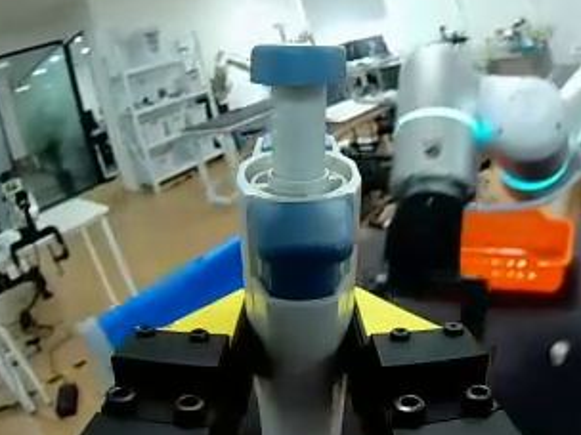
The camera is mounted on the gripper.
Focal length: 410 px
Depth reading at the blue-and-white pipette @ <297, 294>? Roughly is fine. 0.1 m
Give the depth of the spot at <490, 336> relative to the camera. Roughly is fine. 0.6 m
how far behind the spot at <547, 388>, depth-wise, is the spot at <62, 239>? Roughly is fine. 1.2 m
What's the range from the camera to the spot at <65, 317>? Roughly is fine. 2.4 m
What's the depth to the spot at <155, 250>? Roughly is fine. 3.1 m
